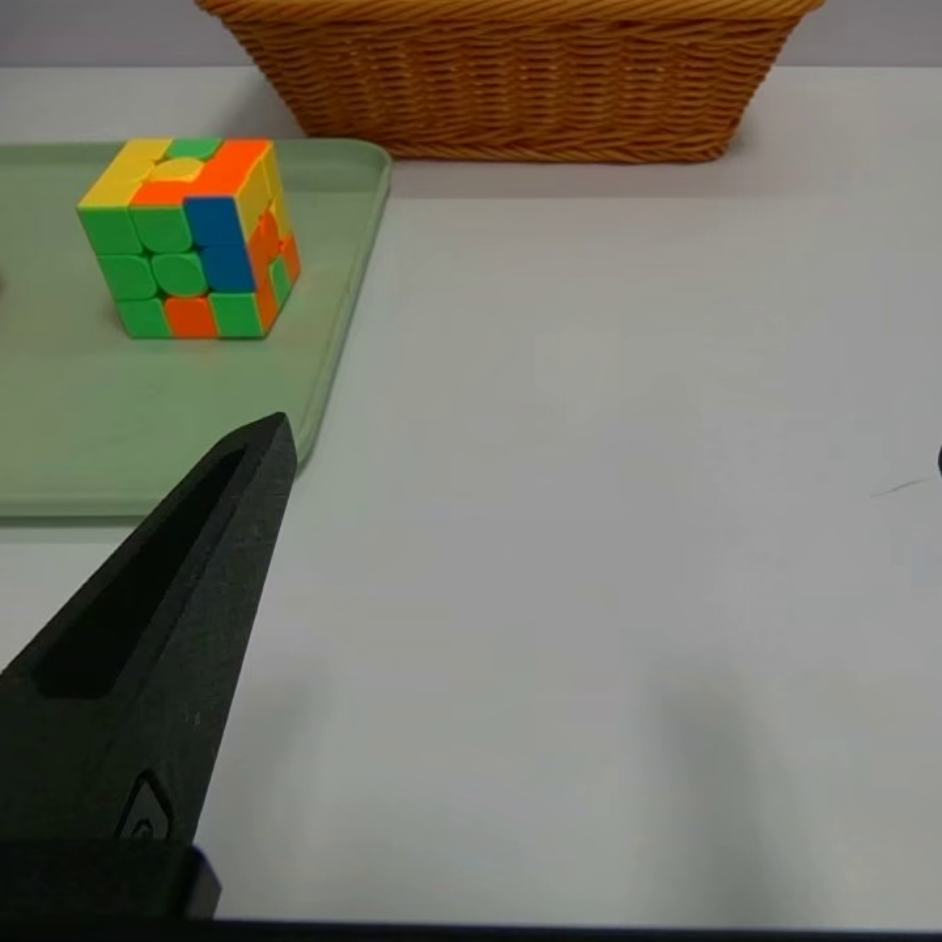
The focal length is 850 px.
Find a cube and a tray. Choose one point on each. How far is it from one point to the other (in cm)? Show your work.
Cube: at (183, 213), depth ~ 28.8 cm
Tray: at (20, 414), depth ~ 29.4 cm
Difference across the image ~ 9.0 cm
Depth difference = 29.4 - 28.8 = 0.6 cm
Distance = sqrt(difference across the image**2 + depth difference**2) = sqrt(9.0**2 + 0.6**2) = 9.0 cm
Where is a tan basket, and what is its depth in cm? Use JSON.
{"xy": [462, 80], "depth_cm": 41.0}
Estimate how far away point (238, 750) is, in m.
0.203
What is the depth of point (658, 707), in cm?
21.2
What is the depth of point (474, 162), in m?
0.453
